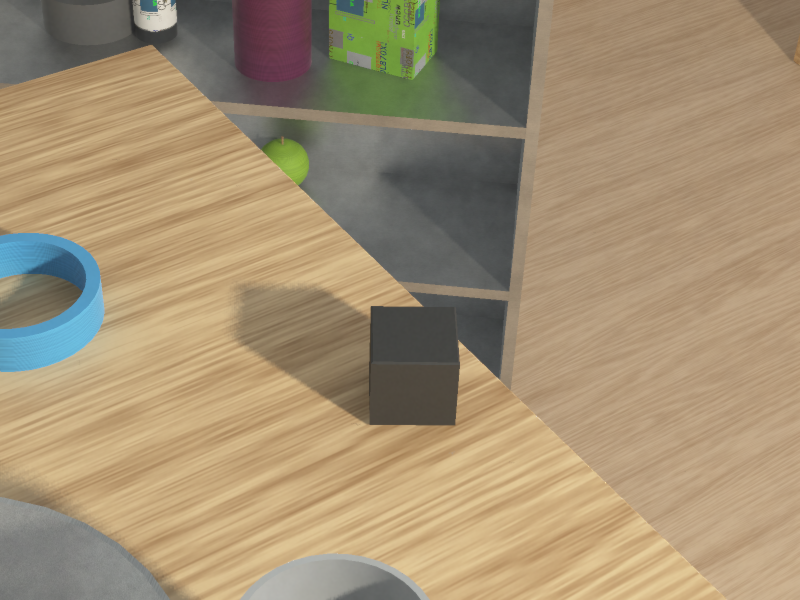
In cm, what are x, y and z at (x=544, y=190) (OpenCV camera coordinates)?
(21.1, -16.0, 218.1)

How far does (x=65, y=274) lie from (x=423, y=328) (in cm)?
22.5

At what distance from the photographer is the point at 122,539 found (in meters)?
0.719

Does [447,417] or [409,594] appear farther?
[447,417]

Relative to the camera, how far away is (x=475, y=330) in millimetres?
1920

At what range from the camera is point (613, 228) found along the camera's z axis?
211.7 cm

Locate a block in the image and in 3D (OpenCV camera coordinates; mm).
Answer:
(413,366), at (7, 34, 756)

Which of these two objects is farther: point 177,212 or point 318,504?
point 177,212

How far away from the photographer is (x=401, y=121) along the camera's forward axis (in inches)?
59.74

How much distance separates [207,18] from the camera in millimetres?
1652

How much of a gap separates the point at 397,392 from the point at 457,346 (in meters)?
0.039

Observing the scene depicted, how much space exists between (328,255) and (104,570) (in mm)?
287

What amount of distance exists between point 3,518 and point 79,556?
0.041 meters

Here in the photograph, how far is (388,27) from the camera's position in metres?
1.540

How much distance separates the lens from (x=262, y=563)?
0.711 meters

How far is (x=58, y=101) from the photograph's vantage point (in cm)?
100.9

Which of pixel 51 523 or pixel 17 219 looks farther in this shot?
pixel 17 219

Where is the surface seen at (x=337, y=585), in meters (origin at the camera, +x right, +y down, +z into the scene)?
(-0.025, 0.114, 0.599)
